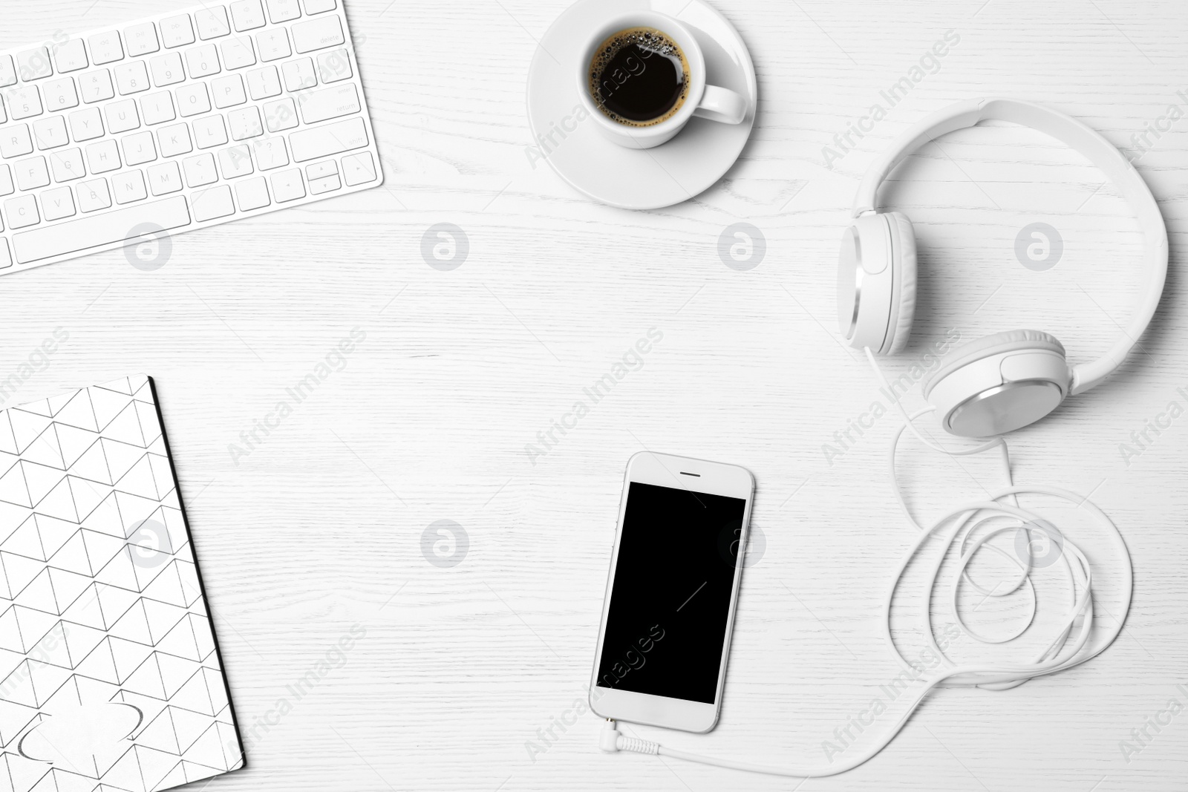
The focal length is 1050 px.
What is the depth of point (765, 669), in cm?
54.2
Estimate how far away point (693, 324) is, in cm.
55.1
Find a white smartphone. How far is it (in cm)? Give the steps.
Location: (673, 593)
Endpoints: (651, 724), (694, 459)
Size in pixels = sqrt((694 - 651)**2 + (724 - 459)**2) = 268 px
Physical size ~ 13.8 cm
Distance from the camera = focal length * physical size / size in pixels = 1050 * 13.8 / 268 = 54.1 cm
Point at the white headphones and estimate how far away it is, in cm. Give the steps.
Location: (997, 358)
Endpoints: (956, 433), (1016, 101)
Size in pixels = sqrt((1016 - 956)**2 + (433 - 101)**2) = 337 px
Physical size ~ 16.3 cm
Distance from the camera = focal length * physical size / size in pixels = 1050 * 16.3 / 337 = 50.8 cm
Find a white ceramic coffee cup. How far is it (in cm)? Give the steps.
Location: (693, 102)
Endpoints: (581, 53), (744, 118)
Size in pixels = sqrt((744 - 581)**2 + (118 - 53)**2) = 175 px
Physical size ~ 8.5 cm
Distance from the camera = focal length * physical size / size in pixels = 1050 * 8.5 / 175 = 51.0 cm
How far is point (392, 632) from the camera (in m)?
0.541
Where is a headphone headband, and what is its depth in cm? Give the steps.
Location: (1094, 156)
Endpoints: (940, 110), (1161, 289)
Size in pixels = sqrt((1161 - 940)**2 + (289 - 110)**2) = 284 px
Physical size ~ 14.3 cm
Distance from the camera = focal length * physical size / size in pixels = 1050 * 14.3 / 284 = 52.9 cm
